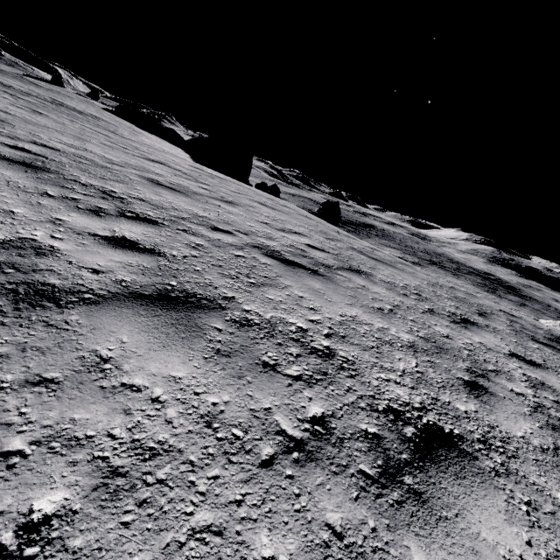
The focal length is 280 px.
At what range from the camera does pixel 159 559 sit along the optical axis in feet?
3.08

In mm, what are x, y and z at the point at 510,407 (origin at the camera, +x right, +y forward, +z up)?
(2266, 2752, -1251)

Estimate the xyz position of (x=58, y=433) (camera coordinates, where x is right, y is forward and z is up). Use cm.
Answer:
(-93, 117, -64)

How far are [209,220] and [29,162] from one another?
9.60 feet

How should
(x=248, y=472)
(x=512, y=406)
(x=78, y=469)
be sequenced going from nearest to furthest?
(x=78, y=469) → (x=248, y=472) → (x=512, y=406)

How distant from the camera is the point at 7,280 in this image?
1891mm

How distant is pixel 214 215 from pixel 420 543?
545 cm

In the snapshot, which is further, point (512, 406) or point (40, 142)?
point (40, 142)

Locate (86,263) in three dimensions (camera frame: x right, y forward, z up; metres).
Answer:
(-1.67, 2.41, 0.14)

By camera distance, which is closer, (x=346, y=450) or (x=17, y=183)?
(x=346, y=450)

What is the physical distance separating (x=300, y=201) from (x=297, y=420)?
6752cm

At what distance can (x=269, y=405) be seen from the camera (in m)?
1.70

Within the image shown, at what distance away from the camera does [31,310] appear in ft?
5.67

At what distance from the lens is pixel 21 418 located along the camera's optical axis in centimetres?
117

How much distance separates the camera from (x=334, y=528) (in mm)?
1215

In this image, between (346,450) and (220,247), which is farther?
(220,247)

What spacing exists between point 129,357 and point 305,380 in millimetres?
1179

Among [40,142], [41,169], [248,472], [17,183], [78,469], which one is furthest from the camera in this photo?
[40,142]

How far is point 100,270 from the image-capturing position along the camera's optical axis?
239 cm

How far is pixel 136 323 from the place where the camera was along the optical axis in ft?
6.42

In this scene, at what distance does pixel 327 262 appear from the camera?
545cm

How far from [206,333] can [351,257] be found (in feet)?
17.4

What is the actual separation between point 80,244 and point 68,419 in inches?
78.4
